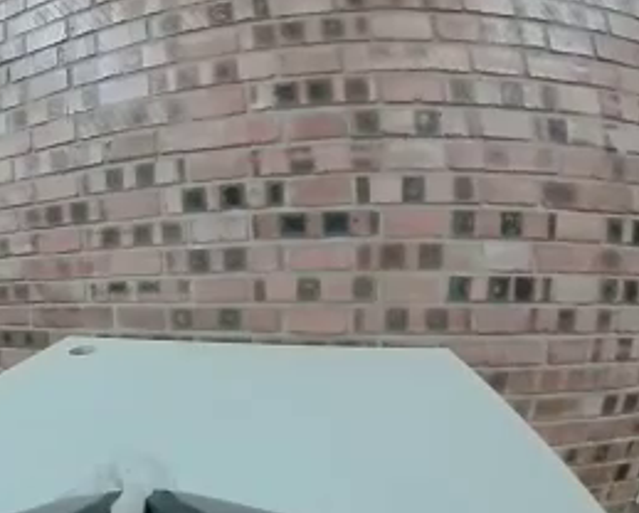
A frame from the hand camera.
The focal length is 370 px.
the pale grey table seen at (331,430) range from camera = 0.427 m.
the point at (307,242) camera range = 0.733 m.
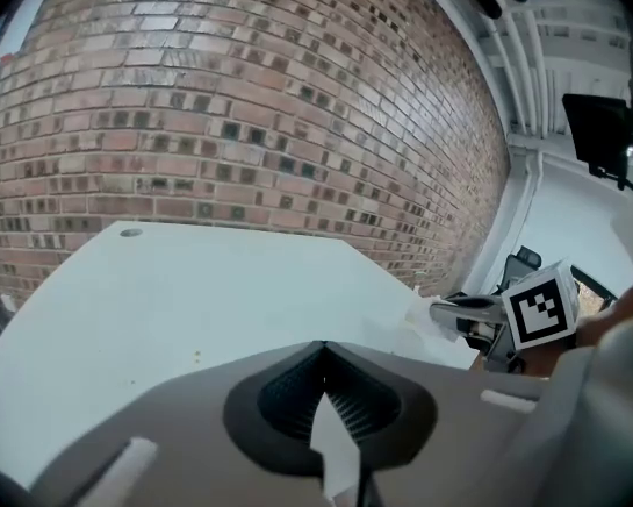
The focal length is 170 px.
the point at (179,375) range from camera = 0.126 m.
the point at (367,171) camera range = 0.669 m.
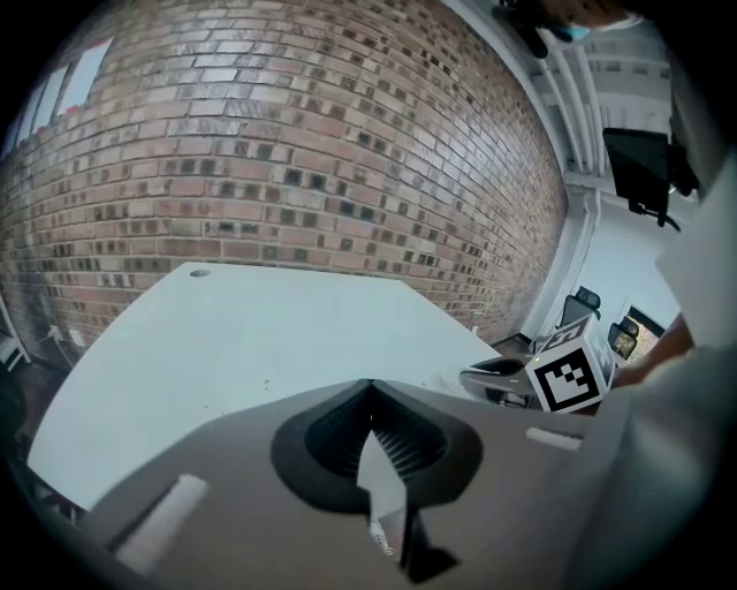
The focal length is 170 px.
the brick wall seen at (288,149) range from camera = 0.395 m.
the point at (357,387) camera range = 0.096 m.
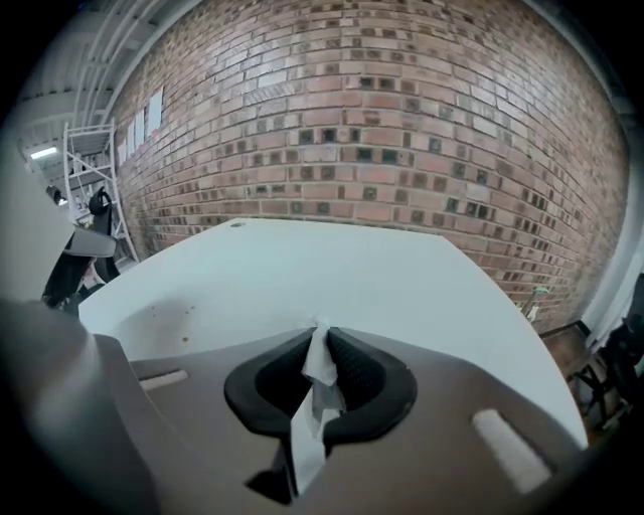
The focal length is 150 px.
the point at (376,249) range from camera = 0.332 m.
the point at (335,252) camera range = 0.314 m.
